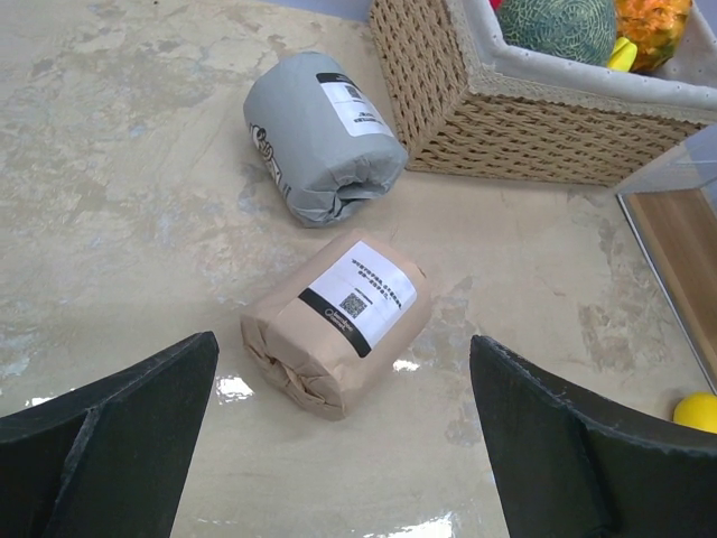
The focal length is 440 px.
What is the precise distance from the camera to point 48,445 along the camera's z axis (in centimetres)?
6.9

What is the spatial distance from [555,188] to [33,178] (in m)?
0.576

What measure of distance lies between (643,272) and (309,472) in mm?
509

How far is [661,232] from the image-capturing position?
613 mm

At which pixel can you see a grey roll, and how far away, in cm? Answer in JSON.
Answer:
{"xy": [325, 137], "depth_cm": 35.2}

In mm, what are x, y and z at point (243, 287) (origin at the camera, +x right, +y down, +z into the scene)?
(-106, 13, 381)

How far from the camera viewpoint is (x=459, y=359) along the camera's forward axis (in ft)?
1.420

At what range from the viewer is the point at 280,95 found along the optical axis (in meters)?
0.364

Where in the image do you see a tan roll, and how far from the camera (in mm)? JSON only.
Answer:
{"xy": [336, 323], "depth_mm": 284}

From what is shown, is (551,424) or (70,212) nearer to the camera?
(551,424)

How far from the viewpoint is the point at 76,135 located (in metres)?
0.377

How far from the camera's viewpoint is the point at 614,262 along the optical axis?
57.1 centimetres

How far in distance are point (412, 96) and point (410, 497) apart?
399 millimetres

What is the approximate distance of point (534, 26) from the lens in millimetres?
386

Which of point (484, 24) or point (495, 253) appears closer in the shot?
point (484, 24)

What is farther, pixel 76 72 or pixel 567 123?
pixel 567 123

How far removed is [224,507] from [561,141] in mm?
489

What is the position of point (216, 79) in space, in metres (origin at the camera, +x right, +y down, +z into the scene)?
(-0.156, -0.202, 0.453)

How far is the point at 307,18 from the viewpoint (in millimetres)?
535
